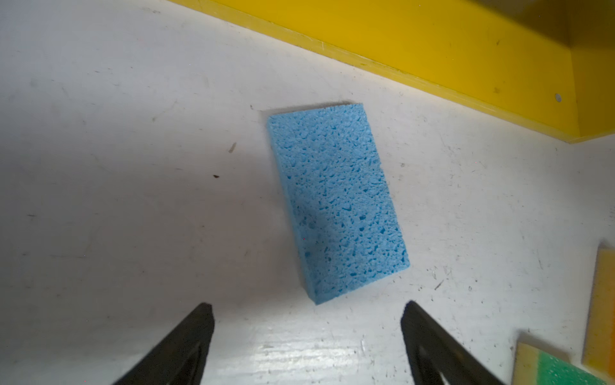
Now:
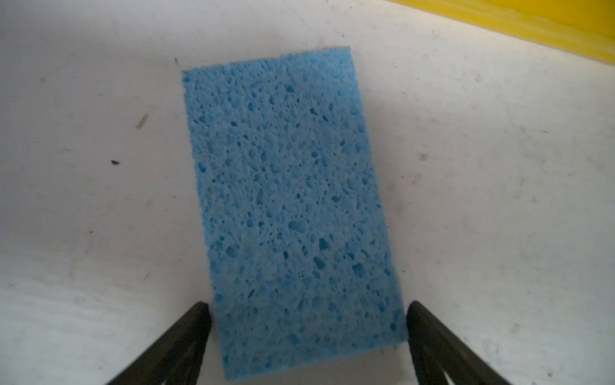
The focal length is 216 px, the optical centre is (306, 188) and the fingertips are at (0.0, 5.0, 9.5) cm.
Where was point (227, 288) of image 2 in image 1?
[312, 247]
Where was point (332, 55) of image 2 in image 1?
[353, 108]
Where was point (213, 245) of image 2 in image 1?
[301, 223]
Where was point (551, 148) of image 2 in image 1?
[463, 157]
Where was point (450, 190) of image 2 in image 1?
[418, 183]
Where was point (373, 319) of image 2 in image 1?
[392, 256]
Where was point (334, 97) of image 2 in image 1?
[358, 132]
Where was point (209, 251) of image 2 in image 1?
[298, 226]
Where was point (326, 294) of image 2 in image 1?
[366, 245]
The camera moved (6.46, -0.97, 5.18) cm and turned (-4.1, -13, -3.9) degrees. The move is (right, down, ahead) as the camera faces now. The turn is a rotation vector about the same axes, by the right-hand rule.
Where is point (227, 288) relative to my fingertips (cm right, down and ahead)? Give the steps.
Match in image 1: (312, 247)
Lens distortion: small
Without the rotation = (312, 247) rotated by (4.1, 13, 3.9) degrees = (358, 234)
Shift in x = 358 - 227 = 131 px
Pixels from centre = 358 - 306 = 52 px
Depth = (focal length * move right - pixels from centre * move ahead) / shift = (216 * 6.46 - 52 * 5.18) / 131 = (1395.36 - 269.36) / 131 = 1126 / 131 = 8.6 cm
Right of the camera ≈ -3.2 cm
Down from the camera ≈ 3.7 cm
Offset = (right, down, depth) - fingertips = (-3.2, 3.7, 8.6) - (0.0, 5.0, 9.5) = (-3.2, -1.3, -0.9) cm
Would closing now pinch that exact spot? maybe
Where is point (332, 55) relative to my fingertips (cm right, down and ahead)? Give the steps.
Match in image 1: (353, 108)
Lens distortion: small
Without the rotation = (353, 108) rotated by (4.1, 13, 3.9) degrees = (417, 88)
Shift in x = 417 - 332 = 85 px
Pixels from centre = 417 - 306 = 111 px
Depth = (focal length * move right - pixels from centre * move ahead) / shift = (216 * 6.46 - 111 * 5.18) / 85 = (1395.36 - 574.98) / 85 = 820.38 / 85 = 9.7 cm
Right of the camera ≈ 1.2 cm
Down from the camera ≈ -5.6 cm
Offset = (right, down, depth) - fingertips = (1.2, -5.6, 9.7) - (0.0, 5.0, 9.5) = (1.2, -10.6, 0.2) cm
Would closing now pinch that exact spot? no
